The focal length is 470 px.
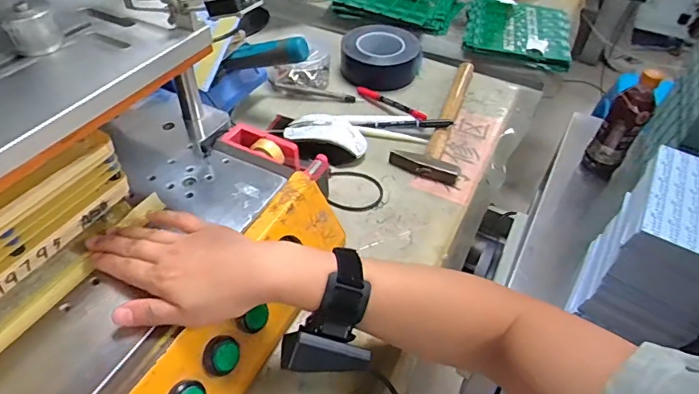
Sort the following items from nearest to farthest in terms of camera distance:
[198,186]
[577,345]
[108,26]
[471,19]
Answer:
[577,345]
[108,26]
[198,186]
[471,19]

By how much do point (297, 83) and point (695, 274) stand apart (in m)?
0.580

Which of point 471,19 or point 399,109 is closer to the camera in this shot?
point 399,109

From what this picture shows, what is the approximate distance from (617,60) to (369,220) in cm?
229.2

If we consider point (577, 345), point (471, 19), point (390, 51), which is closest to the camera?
point (577, 345)

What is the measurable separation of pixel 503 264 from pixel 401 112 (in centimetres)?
28.4

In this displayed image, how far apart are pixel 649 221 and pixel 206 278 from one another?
1.450ft

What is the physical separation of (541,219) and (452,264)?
267 millimetres

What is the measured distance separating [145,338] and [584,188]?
720mm

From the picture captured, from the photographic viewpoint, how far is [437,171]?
621mm

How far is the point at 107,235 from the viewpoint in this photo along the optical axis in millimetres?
417

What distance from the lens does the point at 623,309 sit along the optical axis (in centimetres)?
53.7

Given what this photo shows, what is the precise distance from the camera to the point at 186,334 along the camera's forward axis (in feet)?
1.236

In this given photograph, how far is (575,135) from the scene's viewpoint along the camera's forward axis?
0.857 m

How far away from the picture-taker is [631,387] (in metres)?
0.286

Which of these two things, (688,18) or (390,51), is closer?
(390,51)

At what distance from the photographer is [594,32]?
75.34 inches

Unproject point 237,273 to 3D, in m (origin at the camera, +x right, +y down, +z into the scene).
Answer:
(-0.086, 0.059, 0.358)

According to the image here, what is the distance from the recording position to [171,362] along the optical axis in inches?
14.29

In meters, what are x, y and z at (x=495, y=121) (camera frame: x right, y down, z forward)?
(0.227, -0.118, 0.726)

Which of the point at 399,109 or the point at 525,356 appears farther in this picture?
the point at 399,109

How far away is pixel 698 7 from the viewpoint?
1692 millimetres

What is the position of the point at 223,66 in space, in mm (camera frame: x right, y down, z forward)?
(-178, -184, 660)
